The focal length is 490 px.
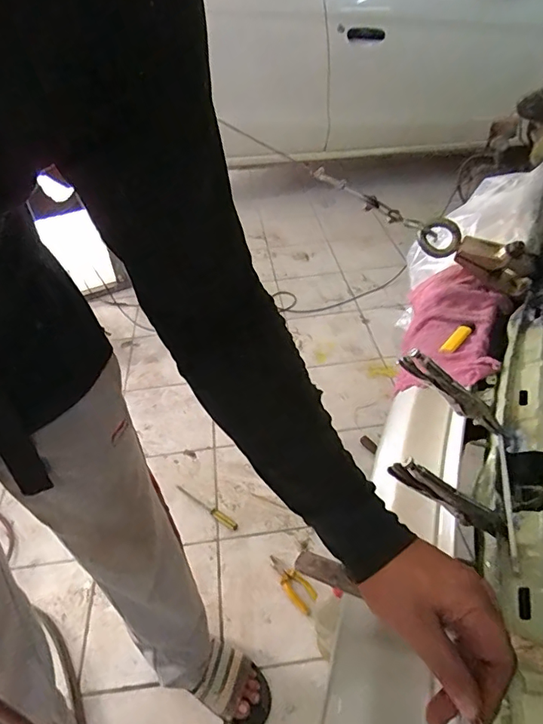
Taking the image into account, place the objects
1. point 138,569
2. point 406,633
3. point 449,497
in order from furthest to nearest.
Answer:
point 138,569 → point 449,497 → point 406,633

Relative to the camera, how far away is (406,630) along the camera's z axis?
34.8 centimetres

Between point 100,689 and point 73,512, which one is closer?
point 73,512

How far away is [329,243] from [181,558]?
192.8cm

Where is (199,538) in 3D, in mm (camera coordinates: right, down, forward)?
(-188, 460, 1267)

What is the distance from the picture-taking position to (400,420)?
77.1 cm

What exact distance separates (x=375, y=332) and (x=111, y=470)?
1417 mm

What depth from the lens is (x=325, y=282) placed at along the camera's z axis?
87.34 inches

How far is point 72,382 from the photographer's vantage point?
20.93 inches

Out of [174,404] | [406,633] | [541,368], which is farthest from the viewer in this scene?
[174,404]

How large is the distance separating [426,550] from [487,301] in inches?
23.56

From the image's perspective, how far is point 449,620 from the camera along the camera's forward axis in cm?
33.7

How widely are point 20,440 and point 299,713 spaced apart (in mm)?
841

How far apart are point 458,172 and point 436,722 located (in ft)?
7.197

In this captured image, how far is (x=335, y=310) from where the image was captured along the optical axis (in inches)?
81.50

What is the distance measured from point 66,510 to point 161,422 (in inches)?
38.93

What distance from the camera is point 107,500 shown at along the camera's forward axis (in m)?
0.614

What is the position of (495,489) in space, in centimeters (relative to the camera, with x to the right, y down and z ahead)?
(24.6, 14.0, 53.3)

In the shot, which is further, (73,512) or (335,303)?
(335,303)

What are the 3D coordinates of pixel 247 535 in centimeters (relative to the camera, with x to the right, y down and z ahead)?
(-6.2, 45.2, 127.1)

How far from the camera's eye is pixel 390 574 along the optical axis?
0.353 meters

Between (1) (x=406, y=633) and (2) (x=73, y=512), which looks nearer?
(1) (x=406, y=633)

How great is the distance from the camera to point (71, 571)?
4.032 ft
